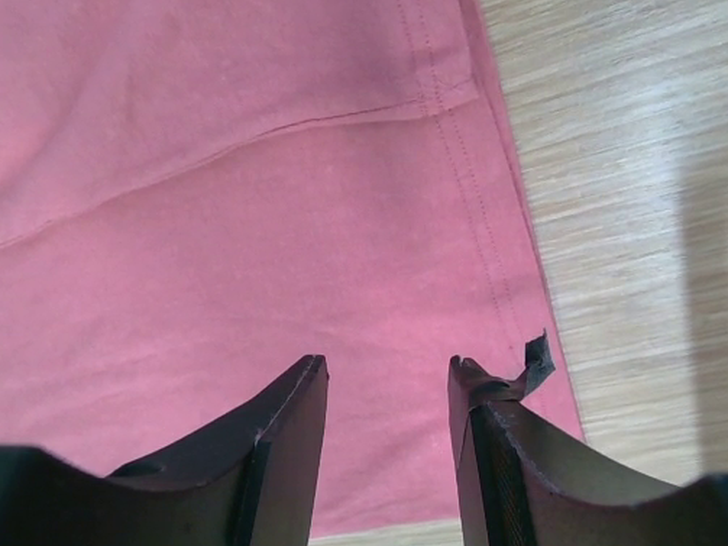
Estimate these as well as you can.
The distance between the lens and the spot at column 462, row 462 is 13 centimeters.
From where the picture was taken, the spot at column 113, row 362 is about 29 centimeters away.
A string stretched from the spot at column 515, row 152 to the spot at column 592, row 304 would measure 7 centimeters.
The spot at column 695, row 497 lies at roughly 4 centimeters from the camera.
